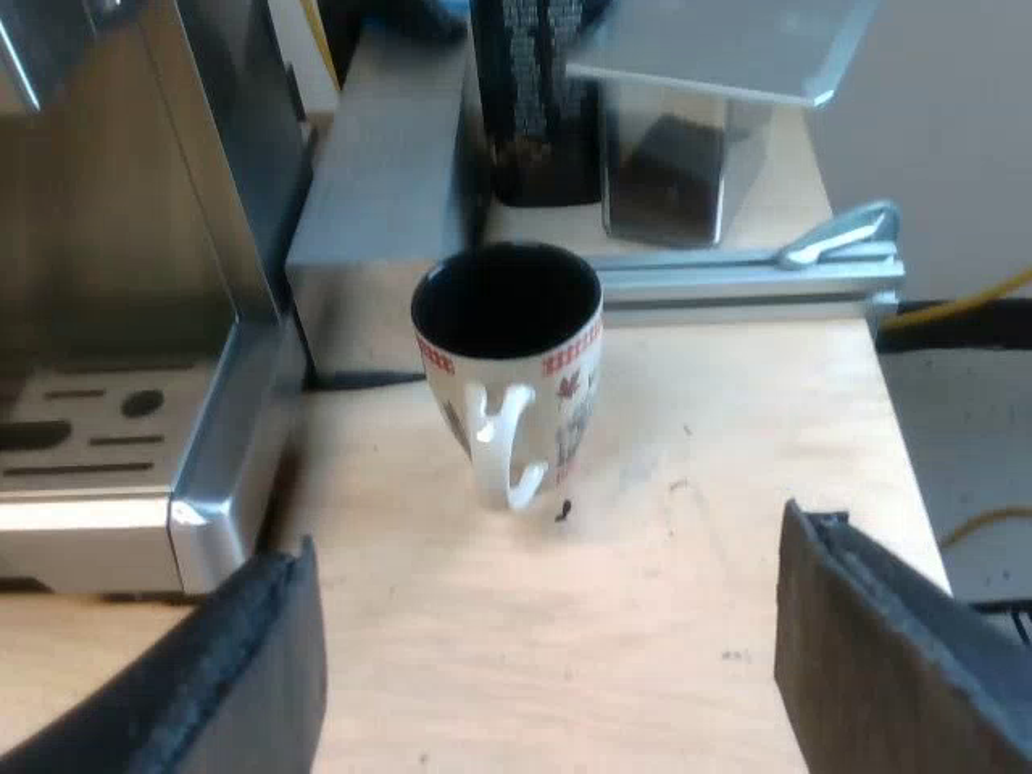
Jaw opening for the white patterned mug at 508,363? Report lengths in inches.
To grasp the white patterned mug at 508,363, the gripper must open about 2.9 in.
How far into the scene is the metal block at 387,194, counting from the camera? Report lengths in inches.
From the lens, the metal block at 387,194 is about 20.8 in away.
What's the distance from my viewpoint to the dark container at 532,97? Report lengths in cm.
The distance from the camera to the dark container at 532,97 is 59.0 cm.
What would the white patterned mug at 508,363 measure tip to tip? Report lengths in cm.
Tip to tip, the white patterned mug at 508,363 measures about 12.0 cm.
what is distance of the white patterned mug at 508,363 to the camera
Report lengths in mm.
Looking through the camera, the white patterned mug at 508,363 is about 395 mm away.
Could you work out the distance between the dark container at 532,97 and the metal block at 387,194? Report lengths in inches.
Measured point to point, the dark container at 532,97 and the metal block at 387,194 are 4.8 in apart.
